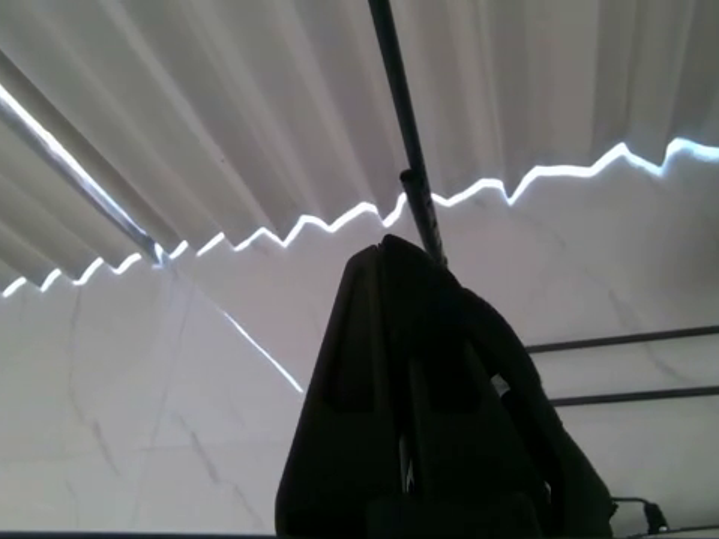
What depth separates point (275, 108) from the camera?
4.655 feet

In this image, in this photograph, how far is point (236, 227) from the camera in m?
1.776

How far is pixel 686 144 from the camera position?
1.447m

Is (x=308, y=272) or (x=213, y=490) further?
(x=308, y=272)

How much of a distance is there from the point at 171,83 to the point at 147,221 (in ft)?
1.958

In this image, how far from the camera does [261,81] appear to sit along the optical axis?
4.430 ft

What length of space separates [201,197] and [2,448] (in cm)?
105.3

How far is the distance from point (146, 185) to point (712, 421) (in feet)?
5.518

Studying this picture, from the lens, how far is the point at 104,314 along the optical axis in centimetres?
173.2

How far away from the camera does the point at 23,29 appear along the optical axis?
1195 millimetres

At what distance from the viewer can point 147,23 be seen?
1.230m

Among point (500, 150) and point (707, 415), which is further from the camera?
point (500, 150)

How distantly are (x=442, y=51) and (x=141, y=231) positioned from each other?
125.6 centimetres

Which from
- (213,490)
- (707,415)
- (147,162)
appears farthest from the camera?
(147,162)

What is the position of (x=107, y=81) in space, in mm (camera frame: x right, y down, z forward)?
(-699, -521, 1317)

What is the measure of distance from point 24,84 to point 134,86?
12.35 inches

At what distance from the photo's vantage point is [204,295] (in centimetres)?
165.8

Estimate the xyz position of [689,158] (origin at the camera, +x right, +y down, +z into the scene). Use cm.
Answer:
(94.1, -31.7, 141.4)

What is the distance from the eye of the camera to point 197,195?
5.488 feet

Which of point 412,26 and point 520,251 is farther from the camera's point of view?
point 520,251

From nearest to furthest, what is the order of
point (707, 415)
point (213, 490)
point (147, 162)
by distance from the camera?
point (707, 415)
point (213, 490)
point (147, 162)

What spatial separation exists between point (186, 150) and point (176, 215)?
0.306 meters

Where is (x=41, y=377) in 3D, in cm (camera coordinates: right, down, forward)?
(-111.7, 38.0, 165.3)
